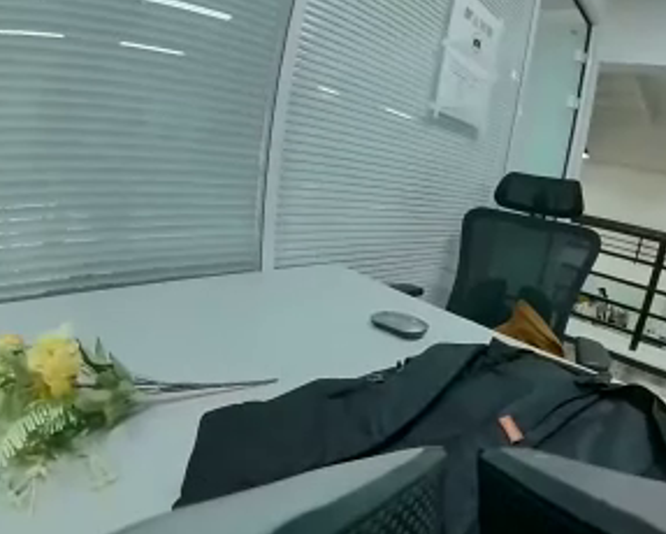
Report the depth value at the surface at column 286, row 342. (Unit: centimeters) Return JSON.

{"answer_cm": 54.3}

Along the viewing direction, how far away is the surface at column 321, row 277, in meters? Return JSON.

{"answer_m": 0.876}

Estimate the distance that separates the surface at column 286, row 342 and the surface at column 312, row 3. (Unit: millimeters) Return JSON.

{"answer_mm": 779}

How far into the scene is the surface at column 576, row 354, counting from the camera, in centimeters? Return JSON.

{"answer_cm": 66.8}

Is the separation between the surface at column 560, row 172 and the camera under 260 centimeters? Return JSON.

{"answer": true}

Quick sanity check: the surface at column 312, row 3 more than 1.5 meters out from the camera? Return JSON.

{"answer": false}

